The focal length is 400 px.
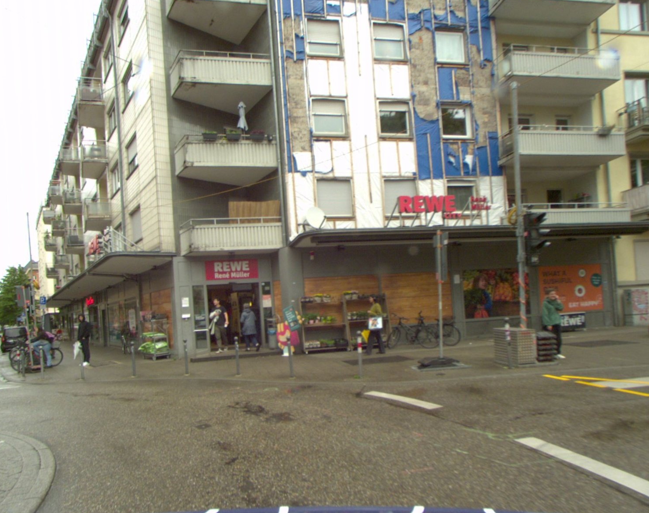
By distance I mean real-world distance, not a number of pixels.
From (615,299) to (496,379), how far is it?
11094mm

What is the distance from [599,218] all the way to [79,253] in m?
27.8

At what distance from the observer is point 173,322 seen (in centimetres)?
1298

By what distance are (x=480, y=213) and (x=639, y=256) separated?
853 cm

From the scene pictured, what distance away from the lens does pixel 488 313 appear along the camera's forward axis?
48.4 feet

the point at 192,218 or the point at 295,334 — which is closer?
the point at 295,334

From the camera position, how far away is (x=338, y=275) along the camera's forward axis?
528 inches

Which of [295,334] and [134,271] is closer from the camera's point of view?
[295,334]

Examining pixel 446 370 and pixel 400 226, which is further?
pixel 400 226

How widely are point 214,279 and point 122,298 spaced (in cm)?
814

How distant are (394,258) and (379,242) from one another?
7.19 ft

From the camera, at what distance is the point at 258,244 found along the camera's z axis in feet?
43.0

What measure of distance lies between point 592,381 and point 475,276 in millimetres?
7190

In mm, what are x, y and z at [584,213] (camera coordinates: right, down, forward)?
(8914, -1378, 15223)

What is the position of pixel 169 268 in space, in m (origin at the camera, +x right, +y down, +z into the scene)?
(-5.40, 0.43, 13.30)

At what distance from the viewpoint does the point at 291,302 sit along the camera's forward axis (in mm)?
12780

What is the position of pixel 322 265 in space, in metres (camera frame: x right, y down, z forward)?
(-0.14, 0.34, 13.30)

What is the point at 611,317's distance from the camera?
637 inches

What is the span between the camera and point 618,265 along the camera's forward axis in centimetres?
1663

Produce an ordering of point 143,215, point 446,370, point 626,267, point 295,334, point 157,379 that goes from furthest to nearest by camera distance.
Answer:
1. point 626,267
2. point 143,215
3. point 295,334
4. point 157,379
5. point 446,370

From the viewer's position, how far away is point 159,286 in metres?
14.1

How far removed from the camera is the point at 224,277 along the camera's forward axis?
528 inches

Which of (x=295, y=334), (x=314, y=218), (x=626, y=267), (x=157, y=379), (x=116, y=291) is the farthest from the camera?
(x=116, y=291)
